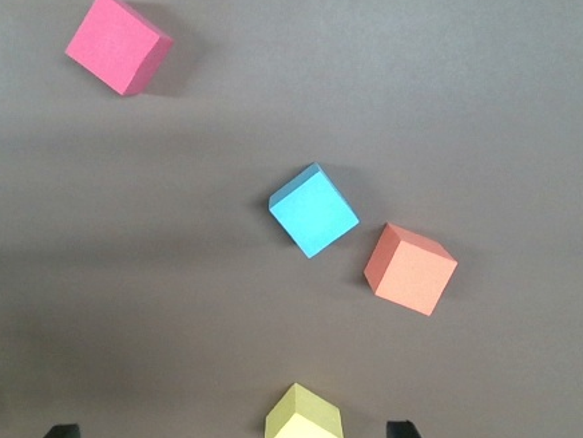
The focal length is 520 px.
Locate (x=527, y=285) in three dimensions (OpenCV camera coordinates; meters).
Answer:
(0.250, 0.071, 0.556)

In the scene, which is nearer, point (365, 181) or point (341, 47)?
point (341, 47)

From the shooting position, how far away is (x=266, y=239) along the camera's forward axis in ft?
1.771

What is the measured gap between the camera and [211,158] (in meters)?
0.518

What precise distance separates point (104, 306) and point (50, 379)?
0.120 metres

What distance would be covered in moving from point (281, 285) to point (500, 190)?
0.244 metres

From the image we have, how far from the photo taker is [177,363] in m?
0.575

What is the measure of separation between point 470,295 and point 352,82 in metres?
0.256

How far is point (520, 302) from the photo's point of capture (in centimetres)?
56.1

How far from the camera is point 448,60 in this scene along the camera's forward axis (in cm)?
49.8

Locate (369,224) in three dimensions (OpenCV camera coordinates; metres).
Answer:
(0.080, 0.006, 0.537)

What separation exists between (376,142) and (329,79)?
0.076m

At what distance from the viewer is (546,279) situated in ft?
1.820

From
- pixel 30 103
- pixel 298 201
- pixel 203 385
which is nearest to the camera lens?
pixel 298 201

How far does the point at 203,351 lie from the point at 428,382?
0.256 metres

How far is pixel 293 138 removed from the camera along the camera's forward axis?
0.514 metres

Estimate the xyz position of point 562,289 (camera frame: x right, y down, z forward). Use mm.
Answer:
(288, 76, 558)

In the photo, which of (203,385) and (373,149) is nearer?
(373,149)

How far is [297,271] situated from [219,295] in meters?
0.088

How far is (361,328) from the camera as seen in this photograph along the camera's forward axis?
22.30 inches

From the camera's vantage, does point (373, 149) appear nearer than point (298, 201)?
No

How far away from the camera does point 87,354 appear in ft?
1.874

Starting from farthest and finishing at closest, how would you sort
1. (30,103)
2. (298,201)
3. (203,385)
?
(203,385) > (30,103) > (298,201)
